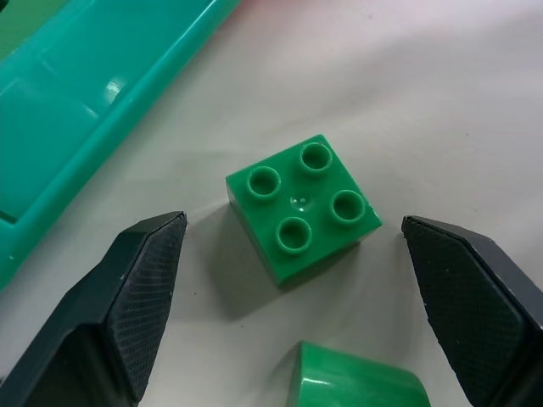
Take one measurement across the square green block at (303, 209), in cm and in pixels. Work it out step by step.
Physical size ≈ 3.2 cm
Opposite edges: (272, 156), (330, 255)
Size in the image = √((330 − 272)² + (255 − 156)²) = 115 px
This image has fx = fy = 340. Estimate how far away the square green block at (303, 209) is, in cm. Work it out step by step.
Distance from the camera = focal length × physical size / size in the image = 340 × 3.2 / 115 = 9.5 cm
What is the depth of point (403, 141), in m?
0.116
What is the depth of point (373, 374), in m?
0.083
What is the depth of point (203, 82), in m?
0.122
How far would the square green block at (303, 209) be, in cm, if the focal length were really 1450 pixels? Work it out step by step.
Distance from the camera = focal length × physical size / size in the image = 1450 × 3.2 / 115 = 40.3 cm
